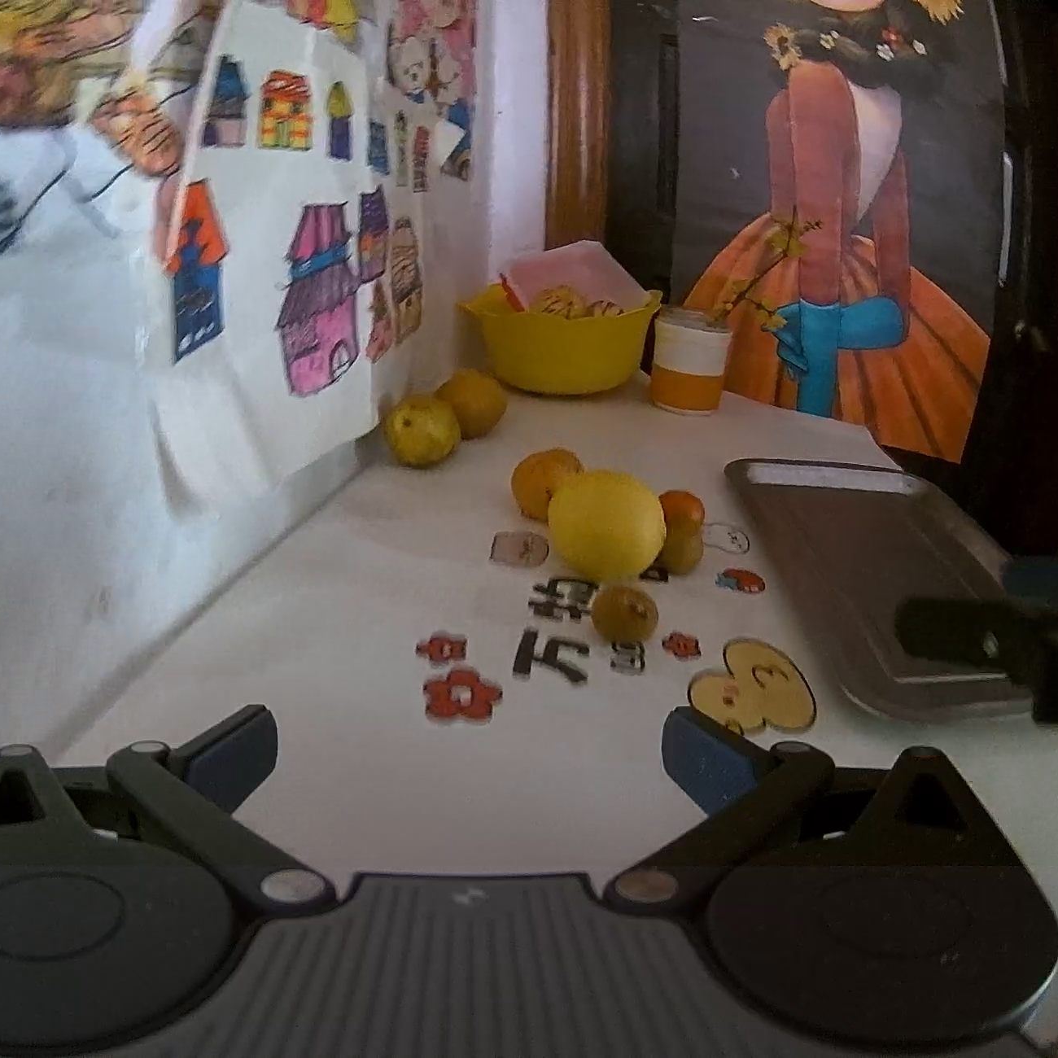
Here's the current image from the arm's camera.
[request] Compare the depth of the metal tray at <855, 541> and the small brown-green round fruit at <625, 615>. Which is farther?
[reply] The metal tray
[request] How much is the width of the small brown-green round fruit at <625, 615>?
[reply] About 30mm
[request] The yellow bowl at <539, 354> or the big yellow fruit at <607, 523>: which one is nearer the camera?
[reply] The big yellow fruit
